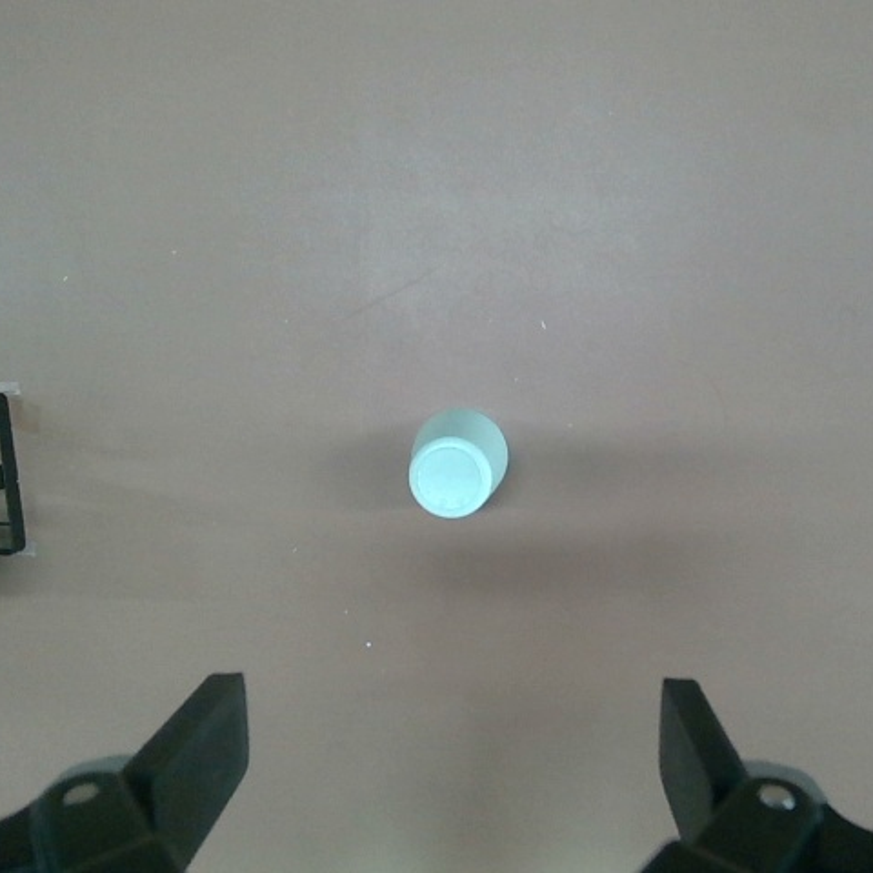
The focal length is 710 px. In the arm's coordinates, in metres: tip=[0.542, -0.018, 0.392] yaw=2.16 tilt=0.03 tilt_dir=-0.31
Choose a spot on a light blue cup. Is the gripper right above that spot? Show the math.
Light blue cup: pixel (461, 450)
Going straight down, the gripper lands at: (501, 453)
Gap right in the picture ≈ -0.026 m
Gap up in the picture ≈ 0.012 m
Picture right, in the arm's axes = (cos(yaw), sin(yaw)) = (cos(2.16), sin(2.16)) = (-0.556, 0.831)
Picture up, in the arm's axes = (-sin(yaw), cos(yaw)) = (-0.831, -0.556)
Move = gap right × picture right + gap up × picture up = -0.026 × (-0.556, 0.831) + 0.012 × (-0.831, -0.556) = (0.004, -0.028) m
Goal = tip + move = (0.542, -0.018) + (0.004, -0.028) = (0.546, -0.046) m
Length of the move = √(0.004² + (-0.028)²) = 0.028 m
Lined up (within 0.02 m)? 0.028 ≥ 0.02, so no
